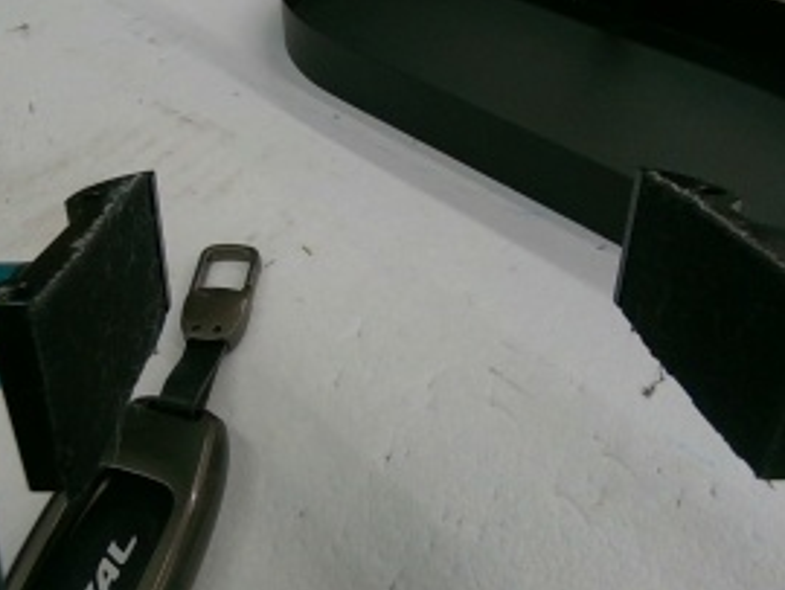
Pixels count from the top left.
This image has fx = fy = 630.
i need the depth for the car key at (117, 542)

15.3 cm.

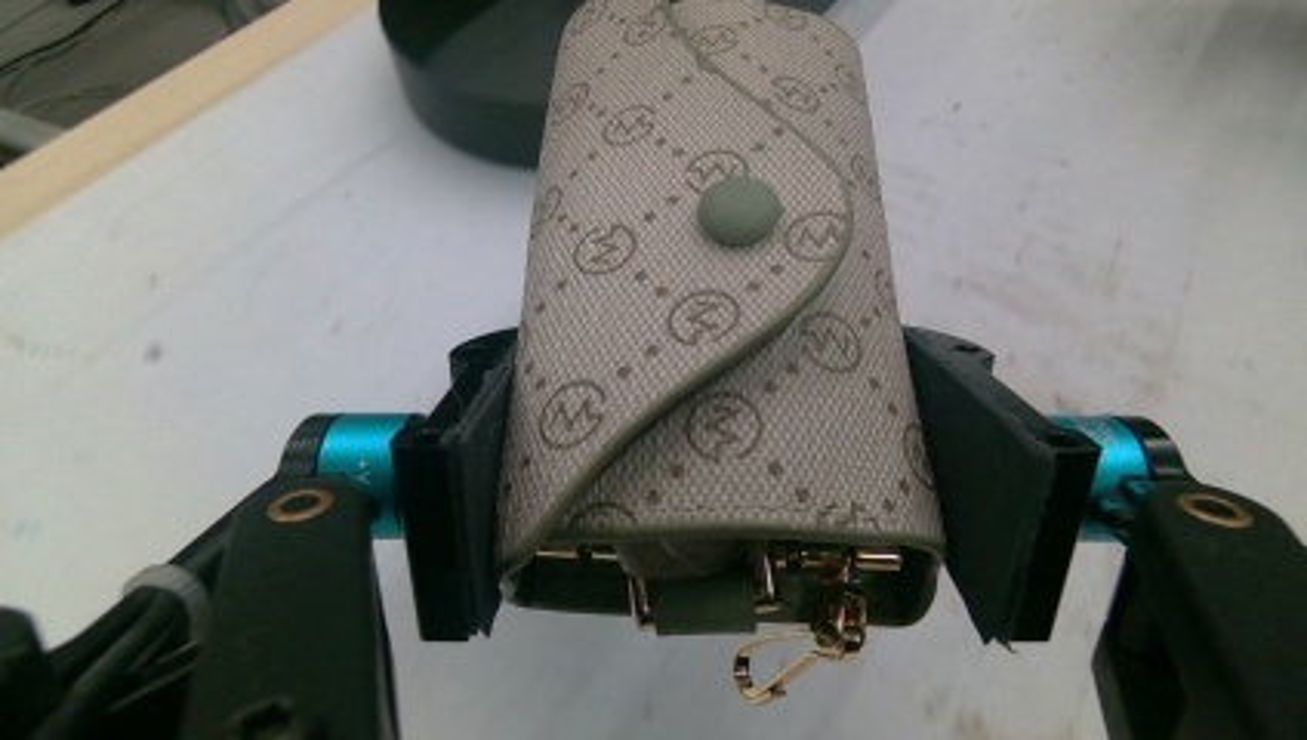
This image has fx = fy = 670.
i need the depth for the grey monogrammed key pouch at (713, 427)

8.0 cm.

